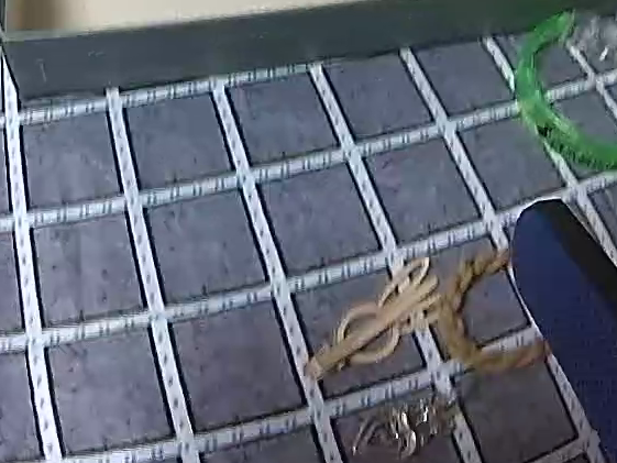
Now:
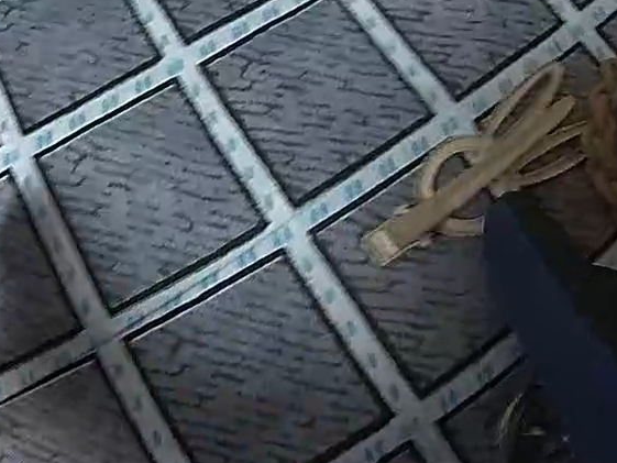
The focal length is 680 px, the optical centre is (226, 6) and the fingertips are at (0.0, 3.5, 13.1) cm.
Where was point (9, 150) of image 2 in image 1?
[128, 197]
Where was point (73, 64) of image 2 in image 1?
[179, 159]
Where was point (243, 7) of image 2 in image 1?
[291, 155]
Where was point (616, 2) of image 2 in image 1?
[522, 214]
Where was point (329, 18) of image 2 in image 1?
[340, 177]
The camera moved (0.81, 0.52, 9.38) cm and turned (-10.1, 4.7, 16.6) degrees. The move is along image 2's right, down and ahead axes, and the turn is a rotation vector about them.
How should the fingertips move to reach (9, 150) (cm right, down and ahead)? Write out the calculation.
In image 1: (128, 197)
Lens distortion: too large to triangulate
Depth by eye ~ 13.4 cm
Right of the camera ~ -4.5 cm
Down from the camera ~ 3.0 cm
Offset = (right, down, depth) - fingertips = (-4.5, 3.0, 13.4) - (0.0, 3.5, 13.1) = (-4.5, -0.5, 0.3) cm
Between the fingers? maybe
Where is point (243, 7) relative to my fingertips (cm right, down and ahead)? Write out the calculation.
In image 1: (291, 155)
Lens distortion: too large to triangulate
Depth by eye ~ 14.8 cm
Right of the camera = (x - centre x) * depth / focal length = (243 - 226) * 14.8 / 680 = 0.4 cm
Down from the camera = (y - centre y) * depth / focal length = (7 - 6) * 14.8 / 680 = 0.0 cm
Offset = (right, down, depth) - fingertips = (0.4, 0.0, 14.8) - (0.0, 3.5, 13.1) = (0.4, -3.5, 1.7) cm
Between the fingers? no
